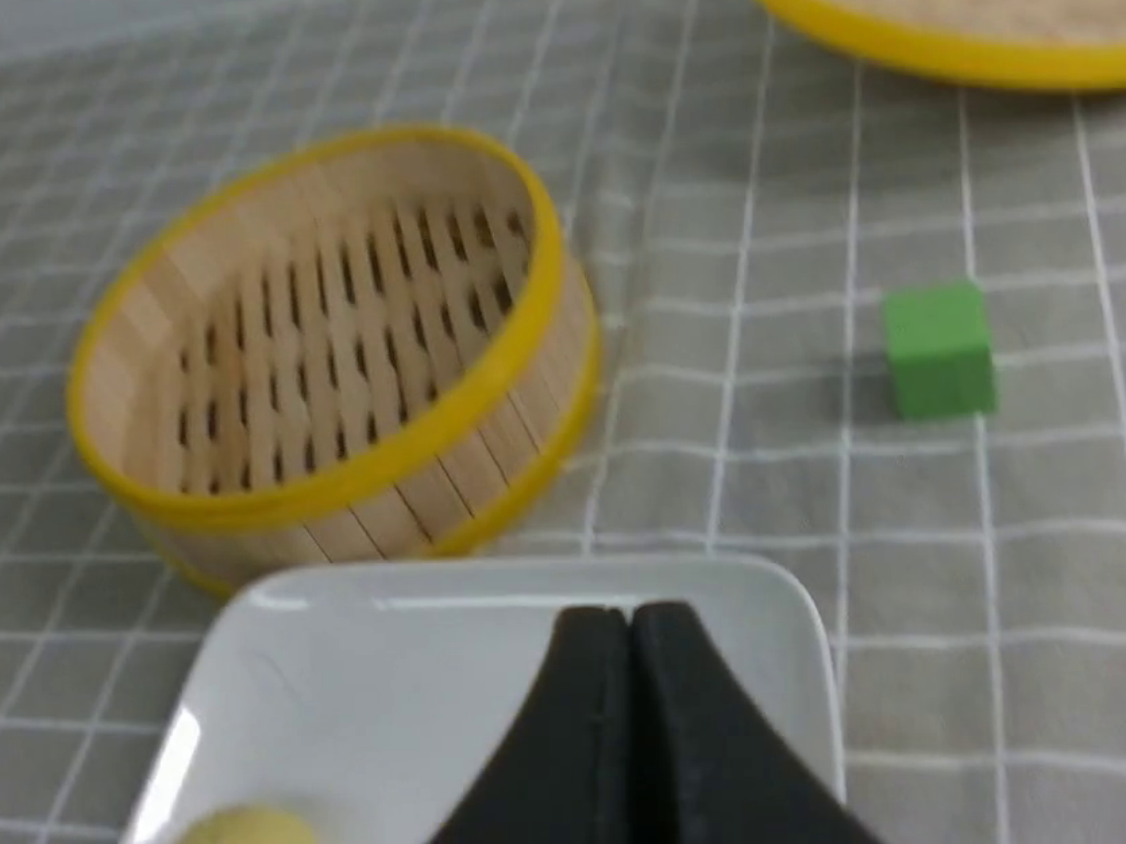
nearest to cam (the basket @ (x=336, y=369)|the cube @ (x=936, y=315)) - the cube
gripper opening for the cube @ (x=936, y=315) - 3.6 centimetres
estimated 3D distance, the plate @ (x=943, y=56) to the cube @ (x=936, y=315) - 11.9 centimetres
